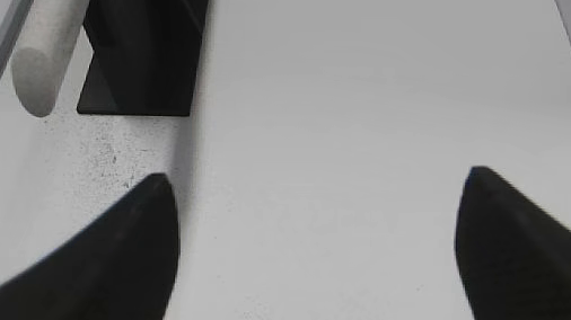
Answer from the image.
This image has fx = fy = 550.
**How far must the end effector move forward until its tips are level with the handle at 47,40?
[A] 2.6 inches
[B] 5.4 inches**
B

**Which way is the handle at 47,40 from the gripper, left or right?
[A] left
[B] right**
A

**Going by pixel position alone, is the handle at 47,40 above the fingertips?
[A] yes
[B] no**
A

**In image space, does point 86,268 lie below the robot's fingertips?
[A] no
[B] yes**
B

